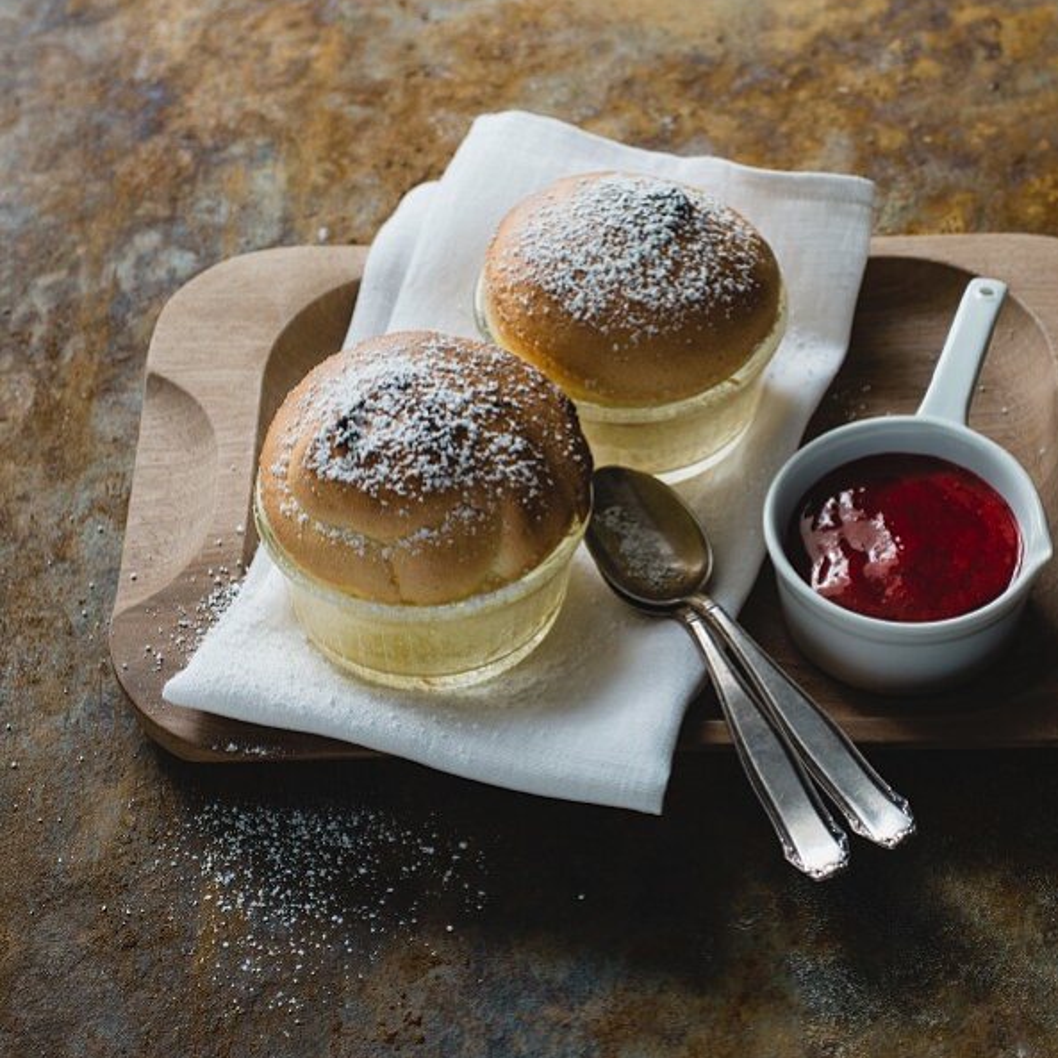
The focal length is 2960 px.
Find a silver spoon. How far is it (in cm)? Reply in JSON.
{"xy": [669, 587], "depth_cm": 78.8}
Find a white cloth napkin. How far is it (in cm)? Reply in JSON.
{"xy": [595, 637], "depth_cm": 78.3}
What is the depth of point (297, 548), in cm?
75.9
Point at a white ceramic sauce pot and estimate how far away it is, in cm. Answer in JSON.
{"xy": [942, 441], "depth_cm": 79.7}
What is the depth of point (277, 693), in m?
0.77
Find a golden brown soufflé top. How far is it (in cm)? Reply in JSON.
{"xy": [425, 468], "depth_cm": 75.1}
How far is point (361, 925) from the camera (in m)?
0.75
